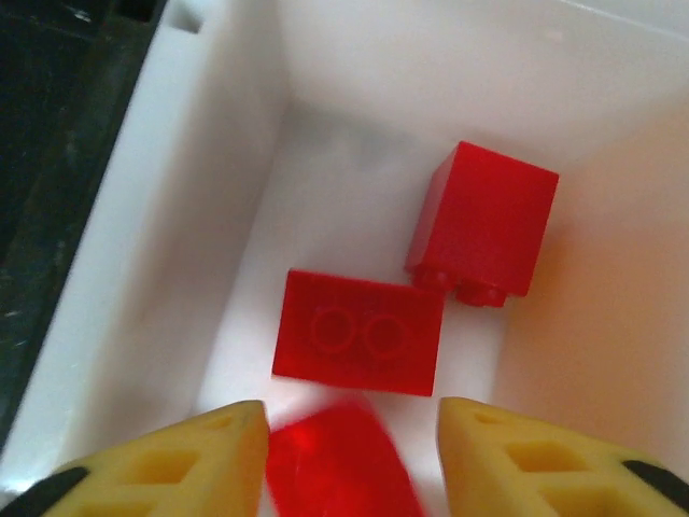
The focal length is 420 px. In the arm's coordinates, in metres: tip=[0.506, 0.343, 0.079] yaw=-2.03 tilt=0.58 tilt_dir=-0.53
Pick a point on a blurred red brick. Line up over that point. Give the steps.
Blurred red brick: at (339, 464)
Spot straight below the gripper: (347, 398)
Error right in the image ≈ -0.003 m
Error up in the image ≈ -0.018 m
Image right, in the arm's axes = (cos(yaw), sin(yaw)) = (cos(-2.03), sin(-2.03)) = (-0.443, -0.896)
Image up, in the arm's axes = (-sin(yaw), cos(yaw)) = (0.896, -0.443)
Move = error right × image right + error up × image up = -0.003 × (-0.443, -0.896) + (-0.018) × (0.896, -0.443) = (-0.015, 0.011) m
Goal = tip + move = (0.506, 0.343) + (-0.015, 0.011) = (0.491, 0.354) m
Length of the move = √((-0.015)² + 0.011²) = 0.019 m
Lined up already (within 0.02 m)? 0.019 < 0.02, so yes
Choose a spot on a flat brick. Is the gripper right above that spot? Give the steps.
Flat brick: at (359, 332)
Spot straight below the gripper: (347, 398)
Error right in the image ≈ 0.003 m
Error up in the image ≈ 0.018 m
Image right, in the arm's axes = (cos(yaw), sin(yaw)) = (cos(-2.03), sin(-2.03)) = (-0.443, -0.896)
Image up, in the arm's axes = (-sin(yaw), cos(yaw)) = (0.896, -0.443)
Move = error right × image right + error up × image up = 0.003 × (-0.443, -0.896) + 0.018 × (0.896, -0.443) = (0.015, -0.011) m
Goal = tip + move = (0.506, 0.343) + (0.015, -0.011) = (0.521, 0.332) m
Length of the move = √(0.015² + (-0.011)²) = 0.019 m
Lined up (within 0.02 m)? 0.019 < 0.02, so yes
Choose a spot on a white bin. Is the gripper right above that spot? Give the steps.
White bin: at (205, 195)
Spot straight below the gripper: (347, 398)
Error right in the image ≈ -0.034 m
Error up in the image ≈ 0.050 m
Image right, in the arm's axes = (cos(yaw), sin(yaw)) = (cos(-2.03), sin(-2.03)) = (-0.443, -0.896)
Image up, in the arm's axes = (-sin(yaw), cos(yaw)) = (0.896, -0.443)
Move = error right × image right + error up × image up = -0.034 × (-0.443, -0.896) + 0.050 × (0.896, -0.443) = (0.060, 0.008) m
Goal = tip + move = (0.506, 0.343) + (0.060, 0.008) = (0.566, 0.351) m
Length of the move = √(0.060² + 0.008²) = 0.061 m
Lined up (within 0.02 m)? 0.061 ≥ 0.02, so no
